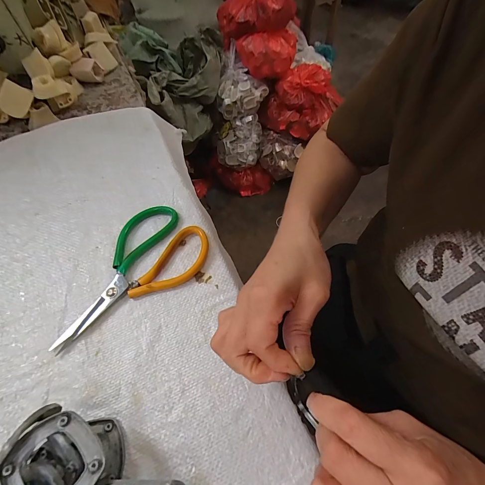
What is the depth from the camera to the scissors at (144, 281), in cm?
32.7
